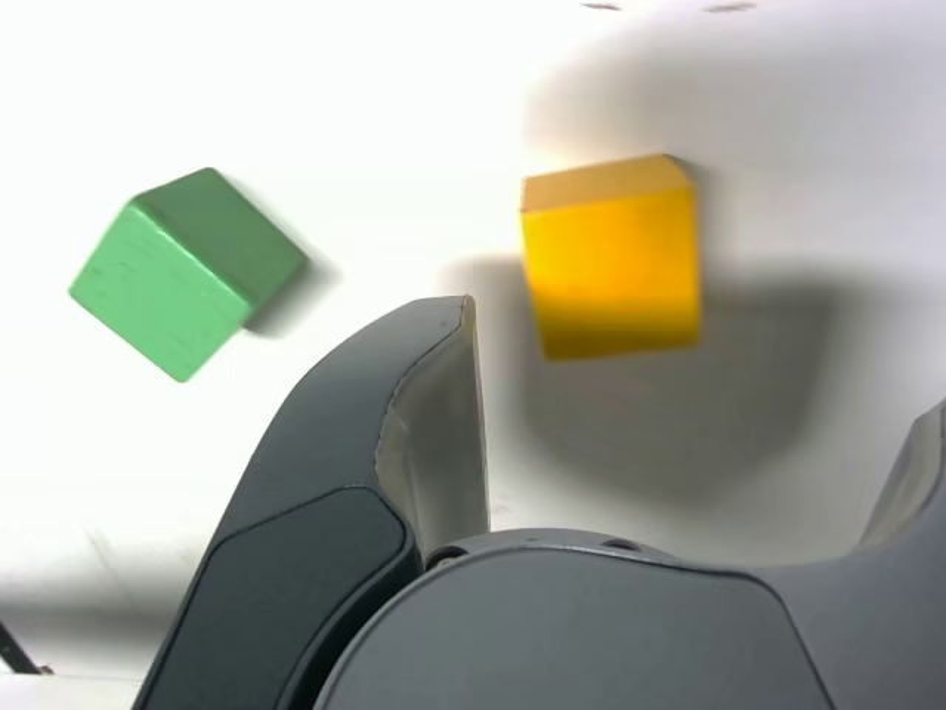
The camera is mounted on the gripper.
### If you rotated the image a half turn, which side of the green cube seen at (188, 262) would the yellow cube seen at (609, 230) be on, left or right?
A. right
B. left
B

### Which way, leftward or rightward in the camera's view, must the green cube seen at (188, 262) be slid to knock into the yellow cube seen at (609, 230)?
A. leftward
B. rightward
B

